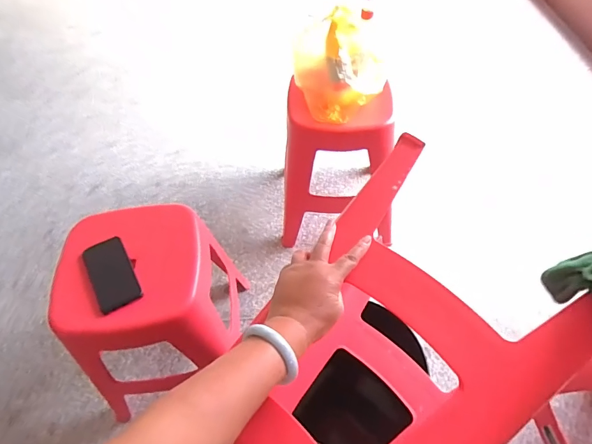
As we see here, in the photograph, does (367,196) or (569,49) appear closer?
(367,196)

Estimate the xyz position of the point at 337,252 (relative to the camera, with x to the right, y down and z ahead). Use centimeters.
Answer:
(5.6, 4.2, 53.5)

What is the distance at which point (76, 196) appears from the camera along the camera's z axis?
57.80 inches

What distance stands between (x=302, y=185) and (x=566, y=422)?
0.90 metres

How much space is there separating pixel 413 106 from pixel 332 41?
1381mm

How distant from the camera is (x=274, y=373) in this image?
398mm

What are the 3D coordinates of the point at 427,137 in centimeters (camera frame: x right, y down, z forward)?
(65.0, -41.9, 197.7)

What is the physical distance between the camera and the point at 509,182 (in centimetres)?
177.6

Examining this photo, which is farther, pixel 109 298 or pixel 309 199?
pixel 309 199

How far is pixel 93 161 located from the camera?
1548mm

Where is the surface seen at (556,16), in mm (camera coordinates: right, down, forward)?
(1371, -1083, 2098)

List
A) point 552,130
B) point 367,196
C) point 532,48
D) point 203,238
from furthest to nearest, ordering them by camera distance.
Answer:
point 532,48, point 552,130, point 203,238, point 367,196

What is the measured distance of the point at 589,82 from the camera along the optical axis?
1.82 metres

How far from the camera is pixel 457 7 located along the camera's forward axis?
2426 millimetres

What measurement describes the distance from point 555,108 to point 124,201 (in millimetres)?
1934

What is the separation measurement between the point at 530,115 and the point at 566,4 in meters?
0.60

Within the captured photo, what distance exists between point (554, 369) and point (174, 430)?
40.8 cm

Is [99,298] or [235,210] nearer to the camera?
[99,298]

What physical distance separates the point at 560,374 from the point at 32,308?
1365 mm

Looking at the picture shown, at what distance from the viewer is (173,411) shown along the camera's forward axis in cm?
31.6

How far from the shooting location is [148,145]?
5.068ft

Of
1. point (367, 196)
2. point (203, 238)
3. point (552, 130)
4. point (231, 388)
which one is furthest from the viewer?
point (552, 130)

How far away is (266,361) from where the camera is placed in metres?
0.40
